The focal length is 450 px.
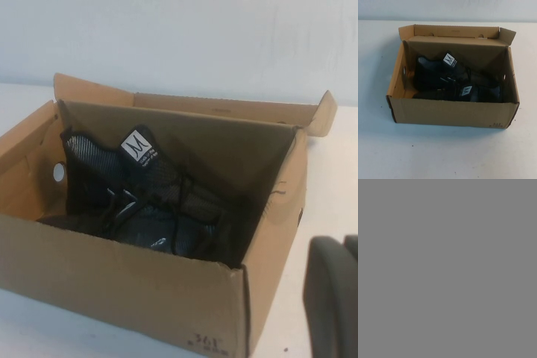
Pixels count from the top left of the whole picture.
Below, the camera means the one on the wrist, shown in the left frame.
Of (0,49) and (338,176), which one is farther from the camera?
(0,49)

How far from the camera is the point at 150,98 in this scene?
0.81 meters

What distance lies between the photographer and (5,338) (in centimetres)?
42.3

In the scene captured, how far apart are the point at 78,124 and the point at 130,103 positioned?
0.23 meters

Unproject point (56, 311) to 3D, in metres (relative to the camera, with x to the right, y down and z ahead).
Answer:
(-0.122, 0.133, 0.445)

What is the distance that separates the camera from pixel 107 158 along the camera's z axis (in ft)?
1.71

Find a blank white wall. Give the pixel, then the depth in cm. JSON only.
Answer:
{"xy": [194, 38], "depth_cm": 77.1}

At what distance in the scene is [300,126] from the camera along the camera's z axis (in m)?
0.46

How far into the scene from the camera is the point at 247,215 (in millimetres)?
482

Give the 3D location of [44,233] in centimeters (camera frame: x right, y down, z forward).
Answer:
(-12.1, 4.9, 39.9)

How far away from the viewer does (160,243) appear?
452 millimetres

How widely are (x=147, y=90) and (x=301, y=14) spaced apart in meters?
0.31

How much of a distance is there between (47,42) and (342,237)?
65.8cm

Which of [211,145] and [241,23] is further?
[241,23]

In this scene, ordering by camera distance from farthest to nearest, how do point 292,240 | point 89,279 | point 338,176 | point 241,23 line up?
point 241,23 > point 338,176 > point 292,240 > point 89,279

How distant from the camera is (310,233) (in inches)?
20.20

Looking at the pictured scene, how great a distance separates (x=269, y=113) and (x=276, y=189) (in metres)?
0.33

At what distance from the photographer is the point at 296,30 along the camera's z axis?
27.87 inches
